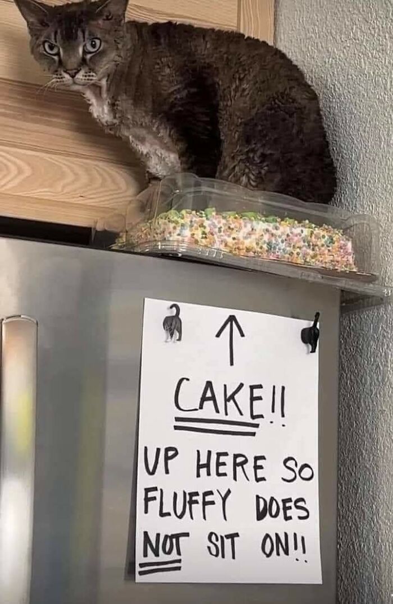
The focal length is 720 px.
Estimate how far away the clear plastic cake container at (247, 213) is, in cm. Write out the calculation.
Edge pixels: (132, 207), (377, 245)
Real span ~ 31.0 cm
Span in pixels = sqrt((377 - 132)**2 + (245 - 207)**2) = 248 px
Depth = focal length * real span / span in pixels = 720 * 31.0 / 248 = 90.0 cm
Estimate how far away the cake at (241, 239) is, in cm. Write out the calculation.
Edge pixels: (134, 228), (354, 254)
Real span ~ 27.3 cm
Span in pixels = sqrt((354 - 134)**2 + (254 - 228)**2) = 222 px
Depth = focal length * real span / span in pixels = 720 * 27.3 / 222 = 88.5 cm
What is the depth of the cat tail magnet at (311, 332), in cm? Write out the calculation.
Edge pixels: (316, 312), (315, 352)
Real span ~ 4.9 cm
Span in pixels = sqrt((316 - 315)**2 + (352 - 312)**2) = 40 px
Depth = focal length * real span / span in pixels = 720 * 4.9 / 40 = 88.2 cm
